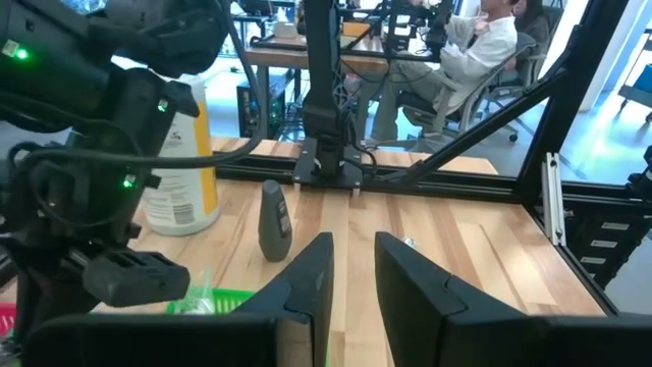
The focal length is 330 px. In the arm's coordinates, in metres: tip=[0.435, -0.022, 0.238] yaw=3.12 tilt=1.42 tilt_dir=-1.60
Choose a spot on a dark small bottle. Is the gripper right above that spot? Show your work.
Dark small bottle: pixel (275, 225)
Spot straight below the gripper: below the picture
Offset right in the picture ≈ -0.067 m
Offset up in the picture ≈ 0.251 m
Picture right, in the arm's axes = (cos(yaw), sin(yaw)) = (cos(3.12), sin(3.12)) = (-1.000, 0.022)
Picture up, in the arm's axes = (-sin(yaw), cos(yaw)) = (-0.022, -1.000)
Move = offset right · picture right + offset up · picture up = -0.067 · (-1.000, 0.022) + 0.251 · (-0.022, -1.000) = (0.061, -0.252) m
New position = tip + move = (0.435, -0.022) + (0.061, -0.252) = (0.496, -0.274) m
Distance to move = √(0.061² + (-0.252)²) = 0.259 m
Lined up (within 0.02 m)? 0.259 ≥ 0.02, so no
